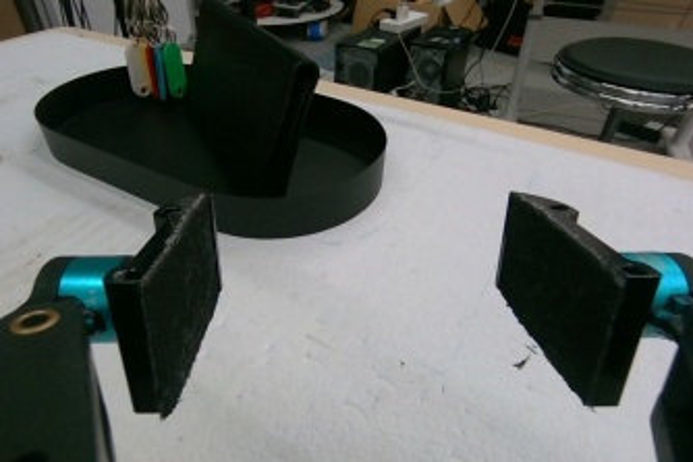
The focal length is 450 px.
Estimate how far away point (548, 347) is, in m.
0.09
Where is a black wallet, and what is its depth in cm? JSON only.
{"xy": [252, 77], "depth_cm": 29.4}
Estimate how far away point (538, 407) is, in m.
0.19
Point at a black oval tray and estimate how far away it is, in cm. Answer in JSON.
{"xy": [121, 135], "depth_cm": 37.8}
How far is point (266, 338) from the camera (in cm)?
21.5
